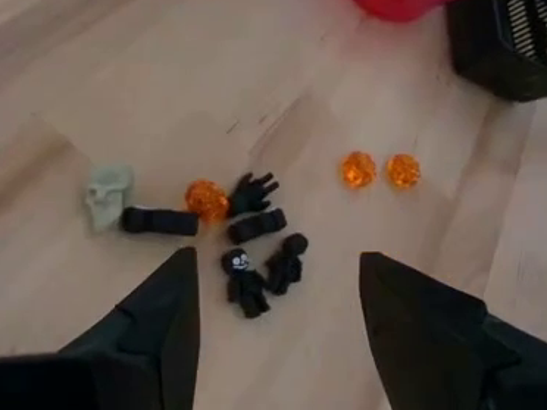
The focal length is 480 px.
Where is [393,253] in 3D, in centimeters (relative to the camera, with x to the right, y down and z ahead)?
(7.6, 3.1, 30.8)

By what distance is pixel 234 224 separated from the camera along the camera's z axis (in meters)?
0.245

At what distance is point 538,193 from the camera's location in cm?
41.4

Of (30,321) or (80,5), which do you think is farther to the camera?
(80,5)

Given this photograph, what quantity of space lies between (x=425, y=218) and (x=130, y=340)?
0.977 ft

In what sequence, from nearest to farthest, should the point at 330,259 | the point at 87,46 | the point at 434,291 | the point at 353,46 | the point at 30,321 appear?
the point at 434,291 < the point at 30,321 < the point at 87,46 < the point at 330,259 < the point at 353,46

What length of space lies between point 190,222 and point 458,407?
0.558ft

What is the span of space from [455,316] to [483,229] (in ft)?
1.025

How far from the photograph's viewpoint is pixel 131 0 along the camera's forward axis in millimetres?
267

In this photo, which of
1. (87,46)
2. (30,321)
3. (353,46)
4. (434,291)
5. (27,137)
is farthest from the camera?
(353,46)

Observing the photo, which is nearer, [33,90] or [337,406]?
[33,90]

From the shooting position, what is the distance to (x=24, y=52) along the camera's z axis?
227 mm

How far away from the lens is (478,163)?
15.12 inches

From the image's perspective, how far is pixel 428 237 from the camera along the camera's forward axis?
329mm

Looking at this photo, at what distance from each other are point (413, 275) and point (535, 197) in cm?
37.4

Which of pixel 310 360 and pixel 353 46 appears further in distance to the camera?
pixel 353 46

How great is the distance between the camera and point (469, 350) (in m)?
0.068

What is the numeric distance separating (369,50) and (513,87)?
0.477 feet

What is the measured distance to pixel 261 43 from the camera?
0.307 metres

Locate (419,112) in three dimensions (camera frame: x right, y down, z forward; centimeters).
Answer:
(11.2, -7.1, 36.8)

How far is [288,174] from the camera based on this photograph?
28.6cm

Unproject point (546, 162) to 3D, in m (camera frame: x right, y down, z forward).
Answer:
(0.248, -0.039, 0.438)

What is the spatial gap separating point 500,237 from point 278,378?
0.221 m
